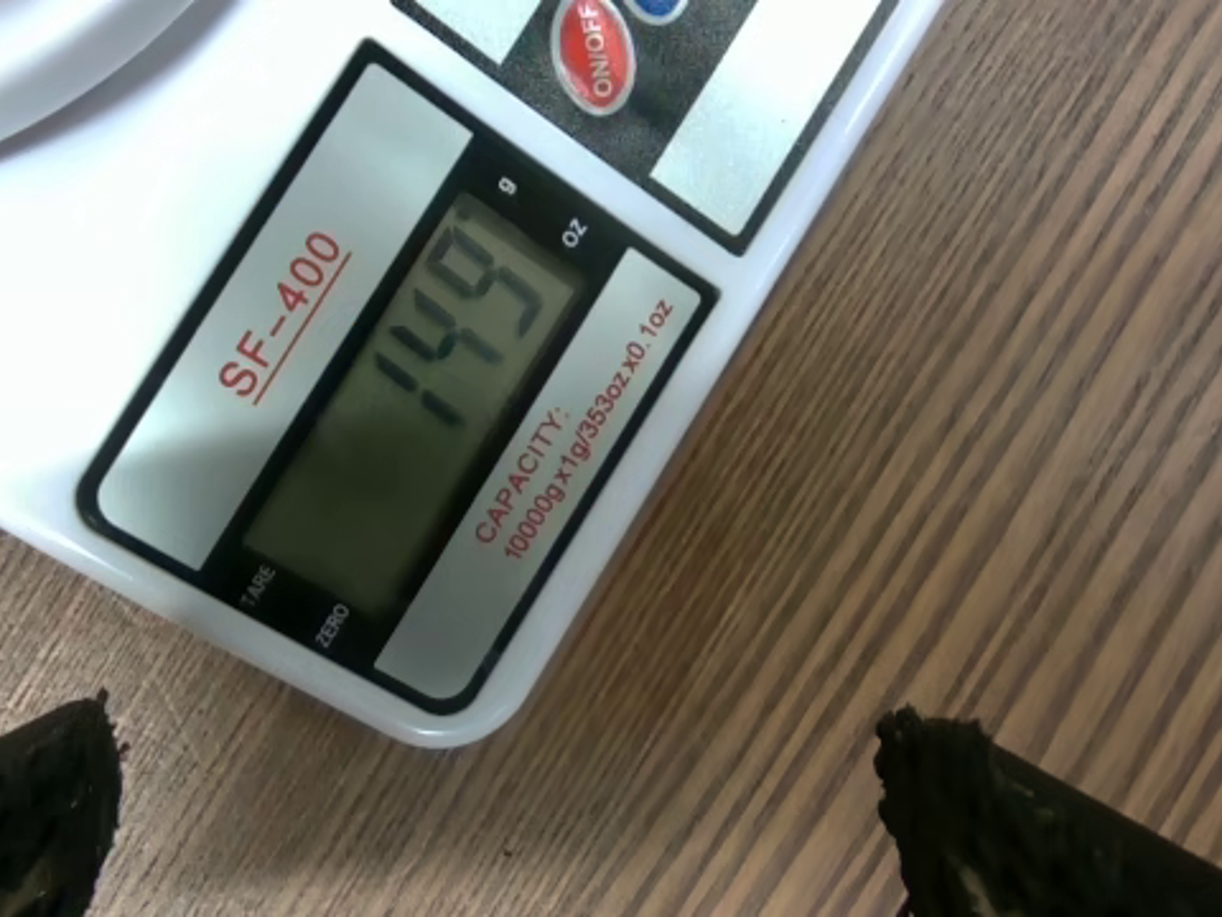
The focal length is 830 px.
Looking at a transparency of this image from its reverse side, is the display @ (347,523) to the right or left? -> right
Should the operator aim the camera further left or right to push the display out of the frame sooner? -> right
